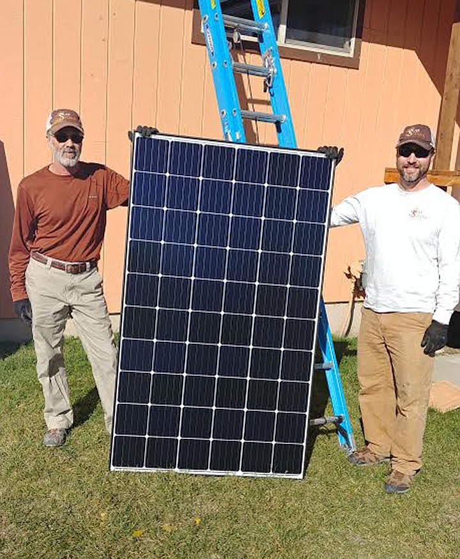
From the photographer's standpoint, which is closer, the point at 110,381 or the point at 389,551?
the point at 389,551

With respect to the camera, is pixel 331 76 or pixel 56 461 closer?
pixel 56 461

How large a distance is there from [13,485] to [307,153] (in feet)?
9.39

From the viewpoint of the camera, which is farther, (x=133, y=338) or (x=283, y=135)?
(x=283, y=135)

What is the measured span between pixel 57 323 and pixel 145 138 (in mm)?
1458

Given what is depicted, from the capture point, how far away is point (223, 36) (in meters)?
4.71

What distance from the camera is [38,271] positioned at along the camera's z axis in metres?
4.05

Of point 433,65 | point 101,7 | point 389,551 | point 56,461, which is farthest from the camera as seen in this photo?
point 433,65

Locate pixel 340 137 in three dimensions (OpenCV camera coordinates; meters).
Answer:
(1.30, -1.67, 7.05)

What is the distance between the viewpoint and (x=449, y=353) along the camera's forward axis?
728 cm

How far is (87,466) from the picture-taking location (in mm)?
4129

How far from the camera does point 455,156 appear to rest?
25.5 feet

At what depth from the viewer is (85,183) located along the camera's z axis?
401 centimetres

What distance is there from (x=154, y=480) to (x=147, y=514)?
0.32m

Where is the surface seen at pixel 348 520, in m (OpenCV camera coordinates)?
(0.75, 1.52, 3.78)

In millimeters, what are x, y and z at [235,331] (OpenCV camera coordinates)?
(35, 341, 3896)

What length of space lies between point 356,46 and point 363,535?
17.5 feet

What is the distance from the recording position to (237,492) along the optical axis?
3.94 metres

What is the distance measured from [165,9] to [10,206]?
251 centimetres

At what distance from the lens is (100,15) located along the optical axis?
5.84 meters

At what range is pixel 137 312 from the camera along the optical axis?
3.79 meters

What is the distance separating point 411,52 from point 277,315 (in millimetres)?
4773

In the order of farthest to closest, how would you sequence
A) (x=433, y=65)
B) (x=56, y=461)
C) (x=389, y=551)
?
(x=433, y=65), (x=56, y=461), (x=389, y=551)
